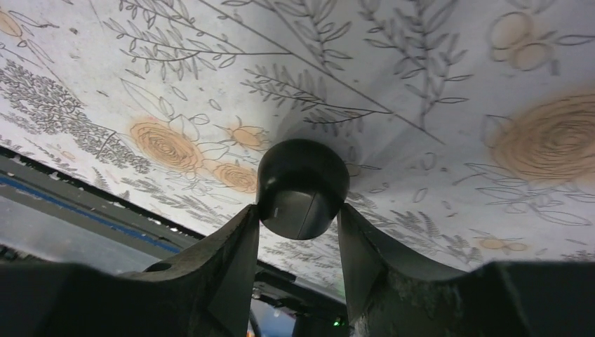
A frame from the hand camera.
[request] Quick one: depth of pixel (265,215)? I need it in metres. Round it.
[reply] 0.14 m
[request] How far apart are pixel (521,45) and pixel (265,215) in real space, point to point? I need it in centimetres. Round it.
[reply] 11 cm
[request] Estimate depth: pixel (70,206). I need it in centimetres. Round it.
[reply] 29 cm
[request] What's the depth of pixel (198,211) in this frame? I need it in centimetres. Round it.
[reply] 22 cm
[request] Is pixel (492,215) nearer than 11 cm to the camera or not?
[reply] Nope
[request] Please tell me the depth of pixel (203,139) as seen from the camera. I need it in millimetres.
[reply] 147 mm
